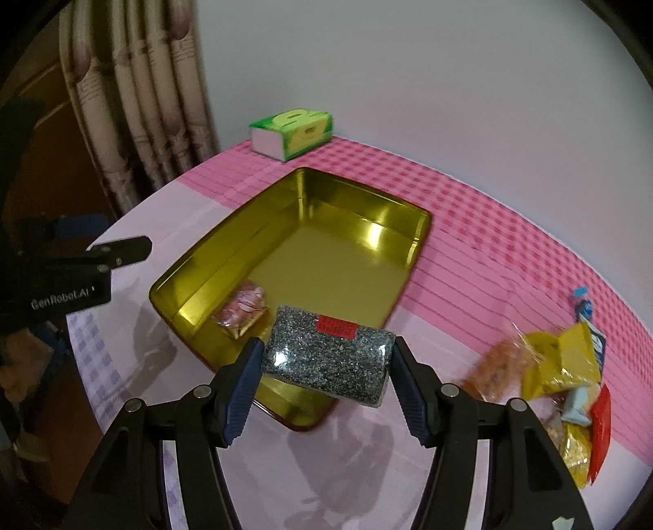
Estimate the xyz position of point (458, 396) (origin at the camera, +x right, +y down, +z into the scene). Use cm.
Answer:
(4.5, 4.0, 6.8)

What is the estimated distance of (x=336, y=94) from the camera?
412 mm

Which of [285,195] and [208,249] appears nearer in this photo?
[208,249]

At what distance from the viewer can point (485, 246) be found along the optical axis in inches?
11.16

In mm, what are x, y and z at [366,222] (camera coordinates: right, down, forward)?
(50, -64, 298)

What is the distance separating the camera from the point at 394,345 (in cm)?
10.6

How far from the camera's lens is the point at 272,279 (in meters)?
0.248

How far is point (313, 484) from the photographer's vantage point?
0.446ft

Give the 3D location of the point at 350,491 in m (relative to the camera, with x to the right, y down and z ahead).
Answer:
(0.018, 0.157, 0.133)

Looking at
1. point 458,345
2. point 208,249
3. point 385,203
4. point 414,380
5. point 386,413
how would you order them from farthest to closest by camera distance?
point 385,203 > point 208,249 > point 458,345 > point 386,413 > point 414,380

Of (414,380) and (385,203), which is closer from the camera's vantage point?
(414,380)

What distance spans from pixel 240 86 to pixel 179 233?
52.8cm

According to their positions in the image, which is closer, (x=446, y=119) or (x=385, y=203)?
(x=385, y=203)

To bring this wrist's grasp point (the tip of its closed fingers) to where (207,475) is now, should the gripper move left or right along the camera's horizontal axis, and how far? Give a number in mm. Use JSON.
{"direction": "left", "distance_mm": 29}

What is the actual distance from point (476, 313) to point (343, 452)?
18.4 centimetres

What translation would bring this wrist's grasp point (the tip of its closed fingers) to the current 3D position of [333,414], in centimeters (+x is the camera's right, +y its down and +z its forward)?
(0.5, 7.0, 4.3)

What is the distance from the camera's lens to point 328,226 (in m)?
0.295

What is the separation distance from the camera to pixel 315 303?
9.13 inches

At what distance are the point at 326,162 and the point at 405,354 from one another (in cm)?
37.8

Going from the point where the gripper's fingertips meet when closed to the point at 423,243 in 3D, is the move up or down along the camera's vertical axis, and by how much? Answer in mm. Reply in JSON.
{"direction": "up", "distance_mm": 66}

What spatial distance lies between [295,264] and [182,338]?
0.453 ft

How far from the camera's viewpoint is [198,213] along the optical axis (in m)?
0.319

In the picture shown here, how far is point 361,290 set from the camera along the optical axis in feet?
0.793

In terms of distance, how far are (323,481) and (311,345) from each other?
0.402 ft

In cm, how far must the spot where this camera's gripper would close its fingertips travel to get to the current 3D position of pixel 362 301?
11.1

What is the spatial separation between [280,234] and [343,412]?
0.660ft

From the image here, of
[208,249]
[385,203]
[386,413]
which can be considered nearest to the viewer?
[386,413]
